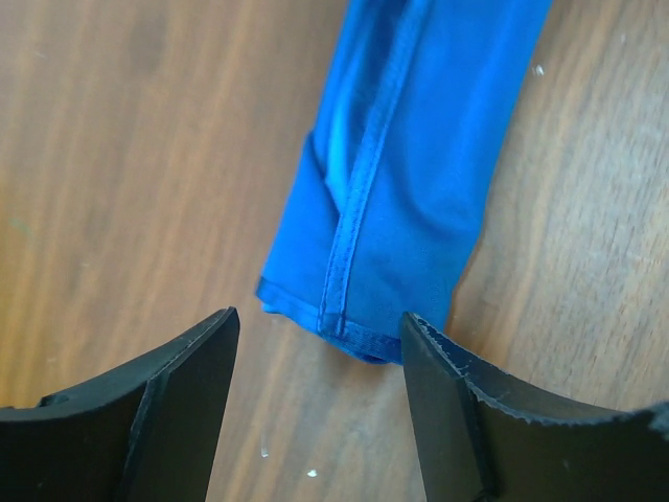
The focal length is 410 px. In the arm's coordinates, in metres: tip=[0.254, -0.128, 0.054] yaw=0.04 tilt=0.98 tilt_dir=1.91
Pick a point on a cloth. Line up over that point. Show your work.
Cloth: pixel (379, 229)
Where the gripper would land: (329, 319)
Offset right in the picture ~ 0.017 m
Offset up in the picture ~ 0.034 m
Picture right, in the arm's axes = (cos(yaw), sin(yaw)) = (cos(0.04), sin(0.04)) = (0.999, 0.040)
Picture up, in the arm's axes = (-sin(yaw), cos(yaw)) = (-0.040, 0.999)
Move = offset right * picture right + offset up * picture up = 0.017 * (0.999, 0.040) + 0.034 * (-0.040, 0.999) = (0.016, 0.035) m
Goal = tip + move = (0.254, -0.128) + (0.016, 0.035) = (0.270, -0.093) m
Distance to move = sqrt(0.016**2 + 0.035**2) = 0.038 m
Lined up before moving (within 0.02 m)? 0.038 >= 0.02, so no
